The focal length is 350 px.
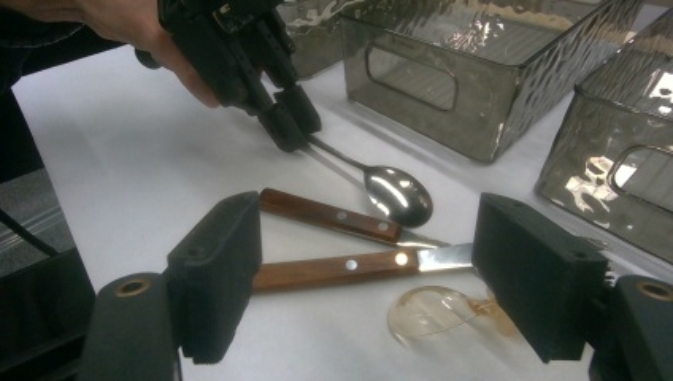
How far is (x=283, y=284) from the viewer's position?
0.19 metres

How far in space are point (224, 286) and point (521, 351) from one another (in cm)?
15.3

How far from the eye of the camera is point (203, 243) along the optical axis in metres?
0.07

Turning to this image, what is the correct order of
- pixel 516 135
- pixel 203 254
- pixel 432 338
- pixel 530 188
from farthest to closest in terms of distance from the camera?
pixel 516 135, pixel 530 188, pixel 432 338, pixel 203 254

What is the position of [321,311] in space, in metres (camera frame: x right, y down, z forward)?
(-0.008, 0.065, 0.183)

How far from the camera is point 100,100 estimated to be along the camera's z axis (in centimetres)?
36.4

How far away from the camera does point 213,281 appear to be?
0.07 meters

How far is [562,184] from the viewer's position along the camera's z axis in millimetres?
206

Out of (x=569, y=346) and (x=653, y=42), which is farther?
(x=653, y=42)

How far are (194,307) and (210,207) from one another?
0.19 m

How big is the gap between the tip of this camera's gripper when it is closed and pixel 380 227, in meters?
0.10

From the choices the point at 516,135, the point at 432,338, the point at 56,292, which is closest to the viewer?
the point at 432,338

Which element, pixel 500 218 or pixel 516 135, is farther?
pixel 516 135

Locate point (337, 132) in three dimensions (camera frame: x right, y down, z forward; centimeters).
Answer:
(0.1, -4.9, 29.3)

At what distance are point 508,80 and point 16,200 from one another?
5.031ft

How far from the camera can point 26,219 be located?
110.8 centimetres

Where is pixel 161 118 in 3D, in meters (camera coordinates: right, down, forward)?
(-0.169, -0.070, 0.333)

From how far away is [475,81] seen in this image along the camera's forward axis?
213 mm

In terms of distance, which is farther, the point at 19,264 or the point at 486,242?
the point at 19,264

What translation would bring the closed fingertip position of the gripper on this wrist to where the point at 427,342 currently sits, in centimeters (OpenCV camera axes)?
(3.6, 6.7, 5.5)

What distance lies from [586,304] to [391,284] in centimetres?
12.7

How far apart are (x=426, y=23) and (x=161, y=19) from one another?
261mm

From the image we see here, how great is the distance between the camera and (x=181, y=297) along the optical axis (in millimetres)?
66

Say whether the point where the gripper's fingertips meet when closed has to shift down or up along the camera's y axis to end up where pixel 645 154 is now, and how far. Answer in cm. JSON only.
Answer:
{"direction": "up", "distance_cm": 2.4}

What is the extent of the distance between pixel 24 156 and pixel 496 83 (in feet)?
4.64

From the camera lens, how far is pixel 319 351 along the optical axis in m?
0.17

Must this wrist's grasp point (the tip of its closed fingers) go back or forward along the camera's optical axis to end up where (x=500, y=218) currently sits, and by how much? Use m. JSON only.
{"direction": "back", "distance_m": 0.023}
